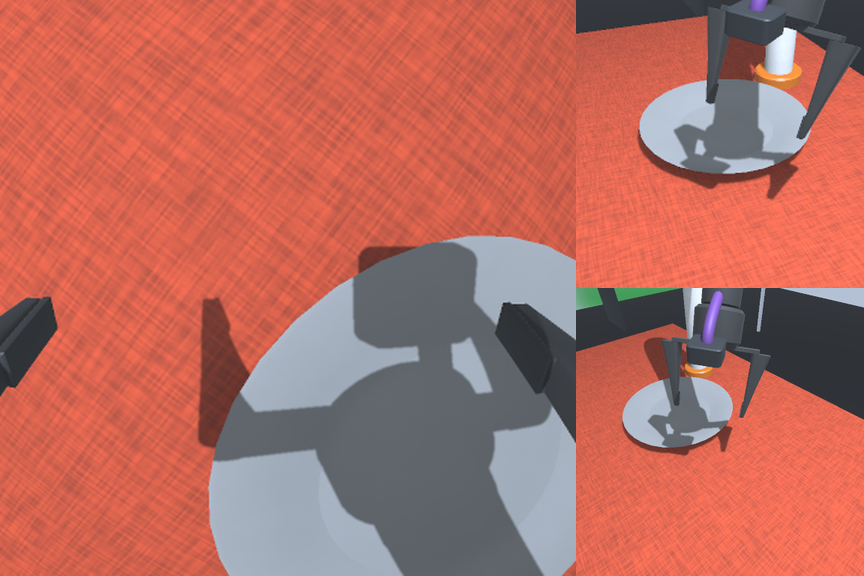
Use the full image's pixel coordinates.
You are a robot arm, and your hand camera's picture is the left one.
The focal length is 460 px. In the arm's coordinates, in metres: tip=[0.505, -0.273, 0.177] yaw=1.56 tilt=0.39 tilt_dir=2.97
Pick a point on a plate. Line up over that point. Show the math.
Plate: pixel (415, 429)
Where the gripper would land: (260, 278)
Error right in the picture ≈ 0.081 m
Error up in the picture ≈ -0.080 m
Picture right, in the arm's axes = (cos(yaw), sin(yaw)) = (cos(1.56), sin(1.56)) = (0.011, 1.000)
Picture up, in the arm's axes = (-sin(yaw), cos(yaw)) = (-1.000, 0.011)
Move = error right × picture right + error up × picture up = 0.081 × (0.011, 1.000) + (-0.080) × (-1.000, 0.011) = (0.081, 0.080) m
Goal = tip + move = (0.505, -0.273) + (0.081, 0.080) = (0.586, -0.193) m
Distance to move = √(0.081² + 0.080²) = 0.114 m
Lined up before the move (within 0.02 m)? 0.114 ≥ 0.02, so no
